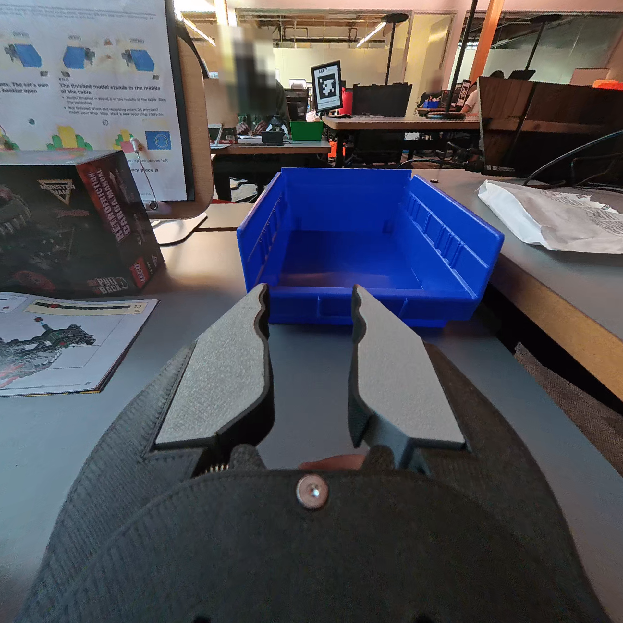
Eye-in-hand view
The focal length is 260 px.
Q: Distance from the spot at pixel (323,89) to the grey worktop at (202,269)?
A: 265.3cm
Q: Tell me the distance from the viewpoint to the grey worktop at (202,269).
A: 36.8cm
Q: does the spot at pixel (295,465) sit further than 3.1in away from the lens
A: yes
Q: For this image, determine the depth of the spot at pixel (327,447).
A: 17.6cm
